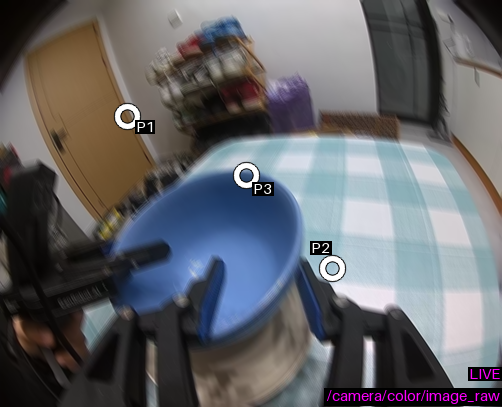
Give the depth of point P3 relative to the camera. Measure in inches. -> 7.2 in
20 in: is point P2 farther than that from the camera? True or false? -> false
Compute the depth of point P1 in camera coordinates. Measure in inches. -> 56.6 in
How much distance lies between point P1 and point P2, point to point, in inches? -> 86.9 in
